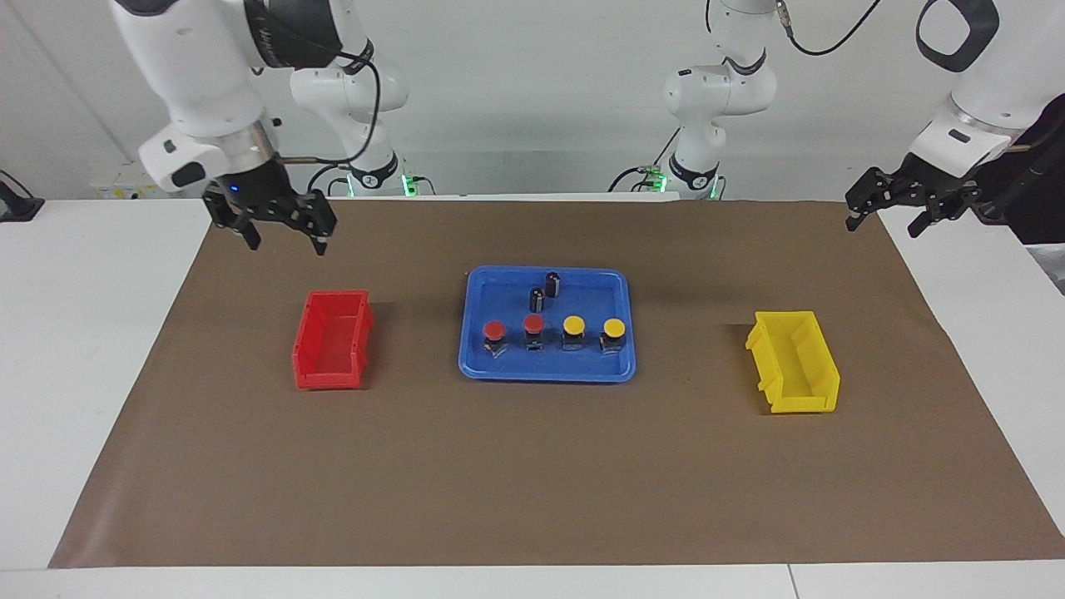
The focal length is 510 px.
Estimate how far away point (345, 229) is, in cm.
118.0
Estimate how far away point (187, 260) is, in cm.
111.5
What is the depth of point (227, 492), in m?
0.839
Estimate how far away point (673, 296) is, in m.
1.086
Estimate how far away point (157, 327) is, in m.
1.019
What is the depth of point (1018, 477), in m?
0.884
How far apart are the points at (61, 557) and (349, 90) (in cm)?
95.3
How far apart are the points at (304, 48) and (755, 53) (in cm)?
89.7
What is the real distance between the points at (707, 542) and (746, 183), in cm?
162.4
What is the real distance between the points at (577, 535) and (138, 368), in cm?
86.4
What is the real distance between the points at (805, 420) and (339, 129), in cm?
114.3
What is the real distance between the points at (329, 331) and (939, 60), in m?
1.028
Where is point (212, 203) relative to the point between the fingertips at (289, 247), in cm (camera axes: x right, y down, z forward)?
-5.6, -4.6, -7.8
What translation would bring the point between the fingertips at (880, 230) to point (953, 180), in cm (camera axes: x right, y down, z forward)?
0.1, -4.3, -13.0
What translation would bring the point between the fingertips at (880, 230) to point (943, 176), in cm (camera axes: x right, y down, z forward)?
-1.2, -4.8, -13.0
